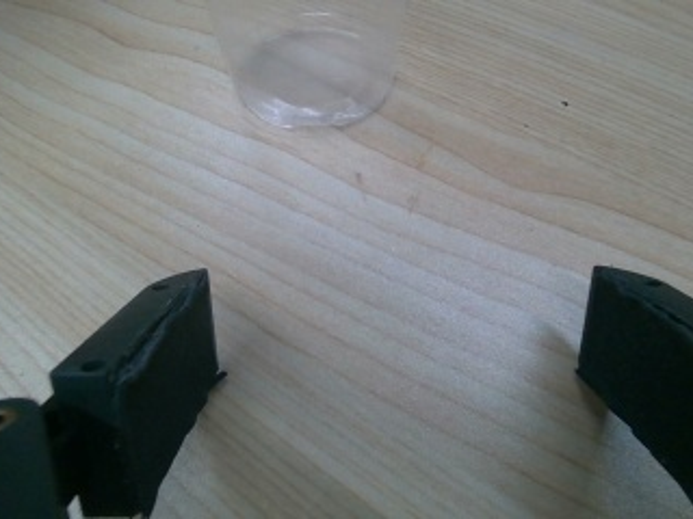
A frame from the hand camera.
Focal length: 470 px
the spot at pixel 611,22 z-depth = 157 mm
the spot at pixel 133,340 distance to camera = 65 mm
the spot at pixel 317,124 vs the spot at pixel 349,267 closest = The spot at pixel 349,267
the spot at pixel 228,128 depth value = 137 mm
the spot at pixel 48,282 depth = 113 mm
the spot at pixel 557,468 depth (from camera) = 91 mm
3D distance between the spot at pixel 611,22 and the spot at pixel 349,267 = 129 mm
